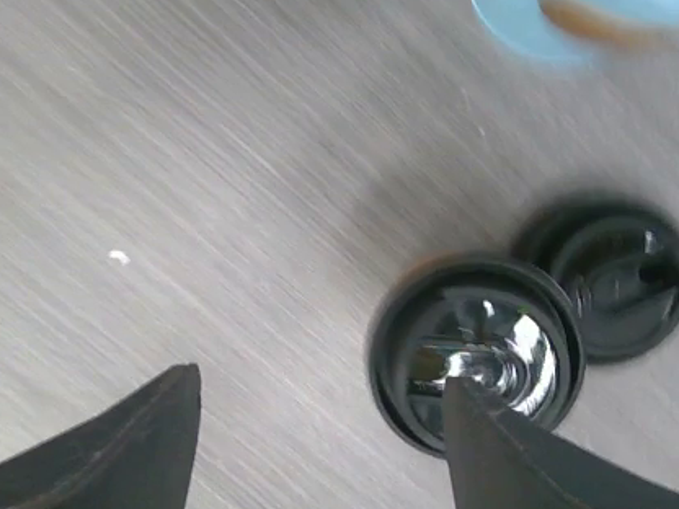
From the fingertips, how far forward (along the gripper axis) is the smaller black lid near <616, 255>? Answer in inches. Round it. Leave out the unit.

5

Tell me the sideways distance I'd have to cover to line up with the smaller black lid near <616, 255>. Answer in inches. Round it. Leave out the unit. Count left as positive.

-6

